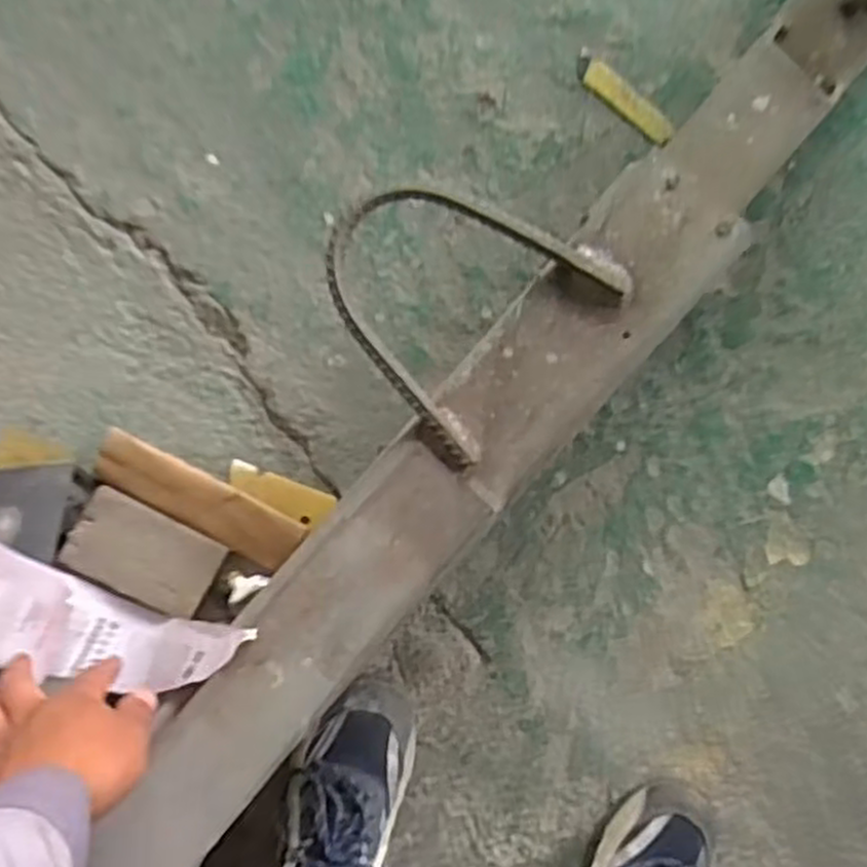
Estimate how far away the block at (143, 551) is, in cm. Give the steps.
Edges: (75, 522), (209, 589)
Physical size ~ 13.1 cm
Size in the image = sqrt((209 - 75)**2 + (589 - 522)**2) = 150 px
Focal length ~ 820 px
Depth = focal length * physical size / size in the image = 820 * 13.1 / 150 = 71.6 cm
